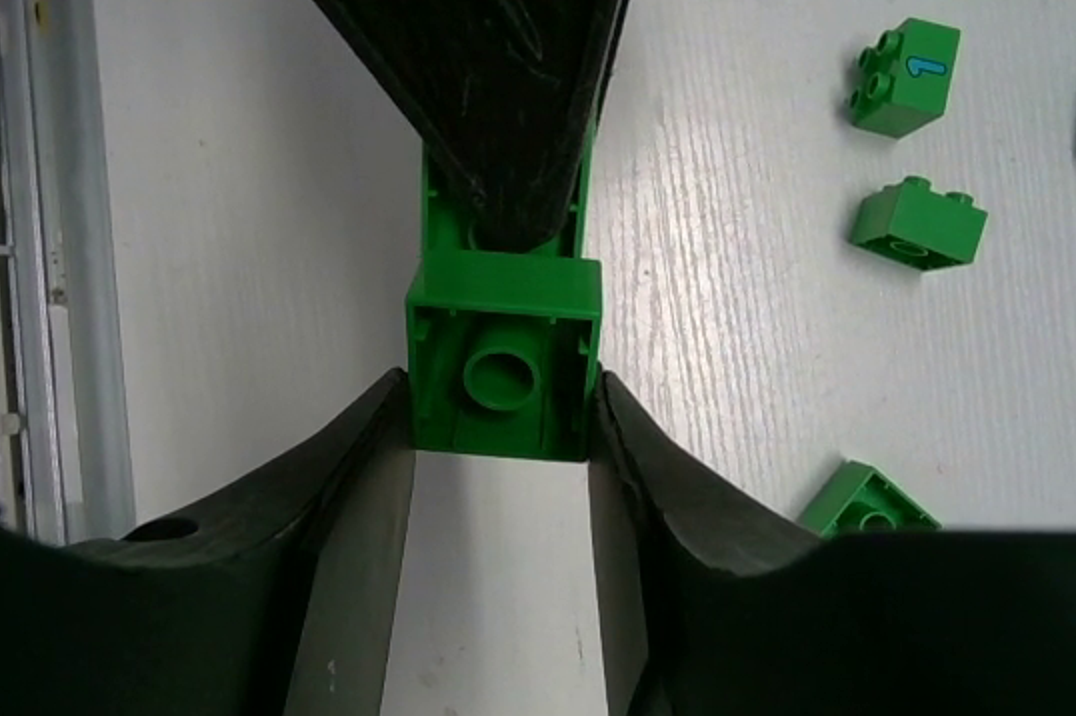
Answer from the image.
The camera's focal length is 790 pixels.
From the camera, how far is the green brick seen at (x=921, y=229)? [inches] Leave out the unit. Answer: 10.5
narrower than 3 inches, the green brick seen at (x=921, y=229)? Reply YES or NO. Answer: YES.
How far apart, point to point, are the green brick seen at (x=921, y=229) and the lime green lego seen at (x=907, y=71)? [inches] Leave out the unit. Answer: 2.2
